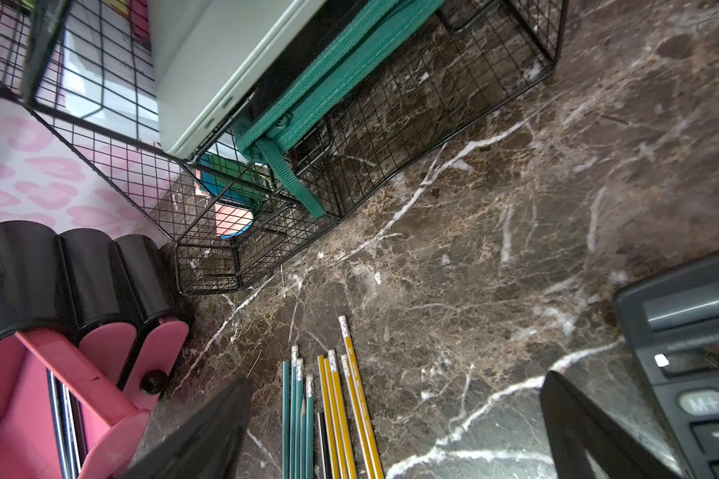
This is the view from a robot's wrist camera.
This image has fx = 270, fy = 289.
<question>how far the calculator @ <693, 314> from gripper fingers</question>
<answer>about 0.152 m</answer>
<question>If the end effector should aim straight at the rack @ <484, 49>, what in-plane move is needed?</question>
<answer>0.083 m to the right / 0.121 m up</answer>
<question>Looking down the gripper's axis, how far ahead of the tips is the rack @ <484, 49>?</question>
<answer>about 0.215 m</answer>
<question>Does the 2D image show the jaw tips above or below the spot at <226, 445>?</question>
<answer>above</answer>
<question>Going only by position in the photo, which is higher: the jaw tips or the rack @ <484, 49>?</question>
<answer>the rack @ <484, 49></answer>
